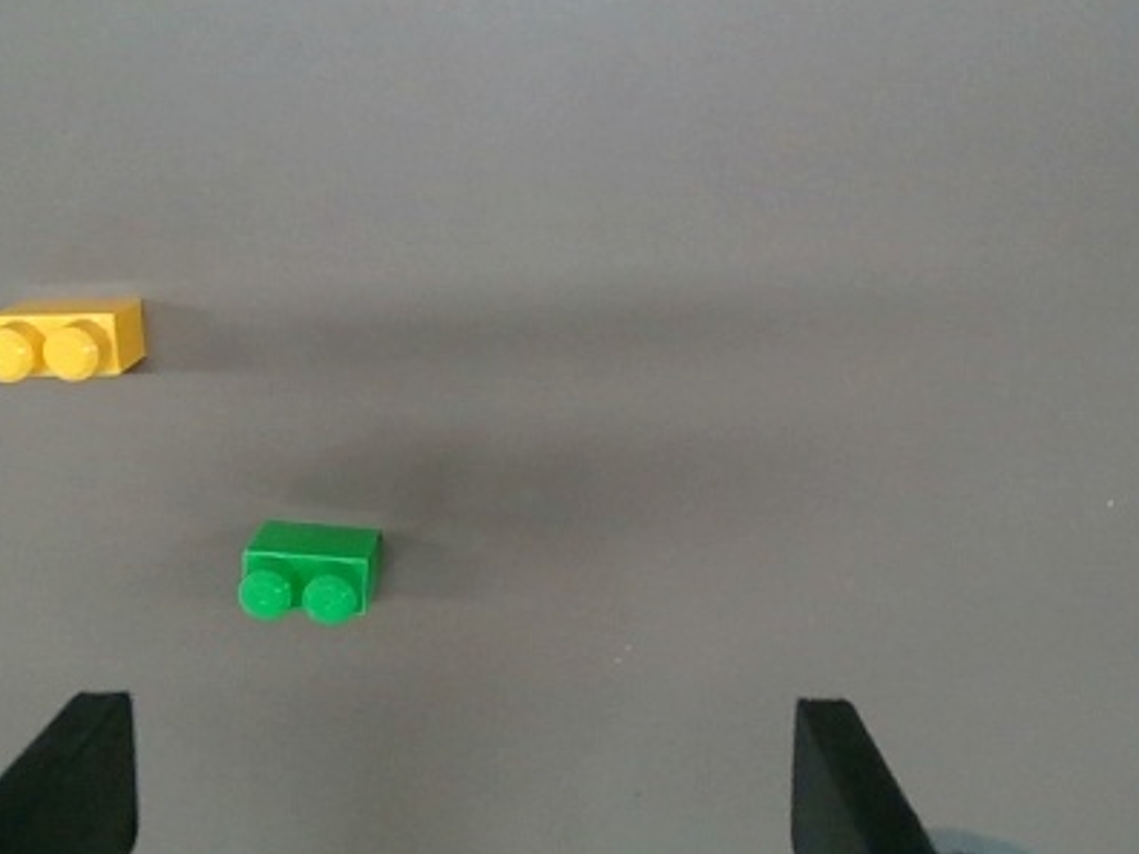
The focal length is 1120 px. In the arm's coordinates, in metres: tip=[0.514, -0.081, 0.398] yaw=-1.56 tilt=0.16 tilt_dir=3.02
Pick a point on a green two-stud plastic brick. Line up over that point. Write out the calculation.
Green two-stud plastic brick: at (312, 567)
Spot straight below the gripper: (536, 226)
Gap right in the picture ≈ -0.115 m
Gap up in the picture ≈ -0.162 m
Picture right, in the arm's axes = (cos(yaw), sin(yaw)) = (cos(-1.56), sin(-1.56)) = (0.011, -1.000)
Picture up, in the arm's axes = (-sin(yaw), cos(yaw)) = (1.000, 0.011)
Move = gap right × picture right + gap up × picture up = -0.115 × (0.011, -1.000) + (-0.162) × (1.000, 0.011) = (-0.163, 0.113) m
Goal = tip + move = (0.514, -0.081) + (-0.163, 0.113) = (0.351, 0.032) m
Distance to move = √((-0.163)² + 0.113²) = 0.198 m
Lined up before moving (within 0.02 m)? 0.198 ≥ 0.02, so no
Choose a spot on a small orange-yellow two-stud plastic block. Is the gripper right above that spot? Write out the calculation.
Small orange-yellow two-stud plastic block: at (76, 343)
Spot straight below the gripper: (536, 226)
Gap right in the picture ≈ -0.215 m
Gap up in the picture ≈ -0.041 m
Picture right, in the arm's axes = (cos(yaw), sin(yaw)) = (cos(-1.56), sin(-1.56)) = (0.011, -1.000)
Picture up, in the arm's axes = (-sin(yaw), cos(yaw)) = (1.000, 0.011)
Move = gap right × picture right + gap up × picture up = -0.215 × (0.011, -1.000) + (-0.041) × (1.000, 0.011) = (-0.043, 0.215) m
Goal = tip + move = (0.514, -0.081) + (-0.043, 0.215) = (0.471, 0.134) m
Distance to move = √((-0.043)² + 0.215²) = 0.219 m
Lined up (within 0.02 m)? 0.219 ≥ 0.02, so no
